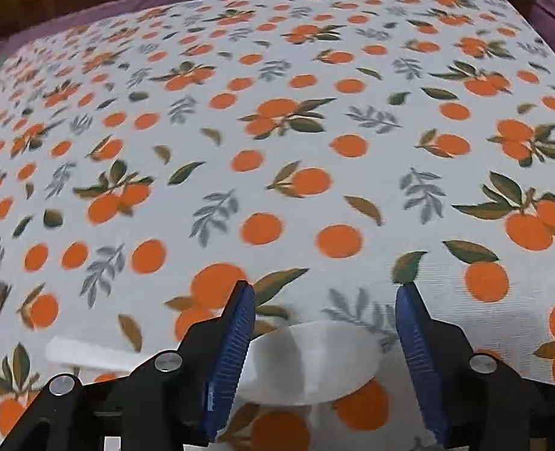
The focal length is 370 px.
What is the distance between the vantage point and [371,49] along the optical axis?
0.29m

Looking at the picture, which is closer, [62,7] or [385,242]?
[385,242]

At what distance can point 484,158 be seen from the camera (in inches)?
7.60

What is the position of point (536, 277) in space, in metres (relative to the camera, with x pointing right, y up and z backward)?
(0.120, -0.027, -0.142)

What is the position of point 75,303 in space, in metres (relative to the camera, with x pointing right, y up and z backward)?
(-0.109, -0.043, -0.175)

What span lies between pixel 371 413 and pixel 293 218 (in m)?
0.10

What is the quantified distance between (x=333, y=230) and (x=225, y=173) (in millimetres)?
76

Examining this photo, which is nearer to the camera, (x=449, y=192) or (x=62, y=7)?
(x=449, y=192)

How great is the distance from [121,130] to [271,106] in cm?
12.1

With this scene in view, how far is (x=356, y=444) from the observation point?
0.12 metres

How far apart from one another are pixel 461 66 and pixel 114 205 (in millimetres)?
284

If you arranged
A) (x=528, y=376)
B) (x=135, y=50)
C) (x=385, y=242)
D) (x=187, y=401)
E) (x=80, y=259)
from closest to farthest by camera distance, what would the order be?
(x=187, y=401) → (x=528, y=376) → (x=385, y=242) → (x=80, y=259) → (x=135, y=50)

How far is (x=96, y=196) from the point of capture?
0.22 m

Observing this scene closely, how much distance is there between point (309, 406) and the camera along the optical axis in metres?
0.13

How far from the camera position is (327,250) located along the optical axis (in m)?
0.17

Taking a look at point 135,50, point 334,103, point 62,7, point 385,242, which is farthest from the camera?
point 62,7

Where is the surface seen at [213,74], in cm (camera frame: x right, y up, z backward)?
(-5.8, 12.7, -29.7)

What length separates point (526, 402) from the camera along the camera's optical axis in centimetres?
6.0

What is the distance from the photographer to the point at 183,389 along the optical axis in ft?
0.23

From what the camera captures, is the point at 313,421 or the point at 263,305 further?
the point at 263,305

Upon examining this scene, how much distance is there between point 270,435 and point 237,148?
0.17 meters

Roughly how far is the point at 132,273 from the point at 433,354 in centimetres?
15.1

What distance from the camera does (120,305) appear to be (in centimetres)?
17.1
